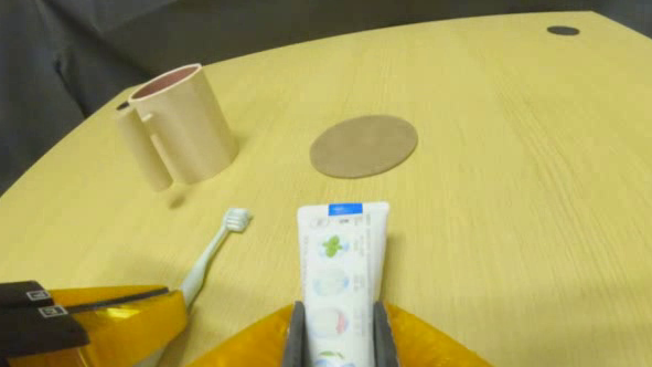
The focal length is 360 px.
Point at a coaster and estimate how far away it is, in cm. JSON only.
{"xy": [363, 146], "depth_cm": 29.6}
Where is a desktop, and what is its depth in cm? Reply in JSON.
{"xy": [576, 212], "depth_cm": 17.5}
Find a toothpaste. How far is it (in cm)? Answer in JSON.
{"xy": [340, 280], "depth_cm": 13.5}
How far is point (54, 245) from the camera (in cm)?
26.8
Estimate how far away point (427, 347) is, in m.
0.102
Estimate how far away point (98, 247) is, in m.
0.254
